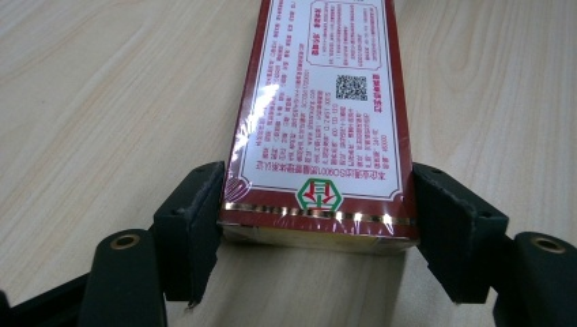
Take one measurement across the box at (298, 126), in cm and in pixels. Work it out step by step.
Actual span ≈ 5.1 cm
Opposite edges: (237, 126), (407, 126)
Span in pixels = 407 − 237 = 170 px
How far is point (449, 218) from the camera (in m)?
0.07
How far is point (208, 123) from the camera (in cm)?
12.9
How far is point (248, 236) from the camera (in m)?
0.09
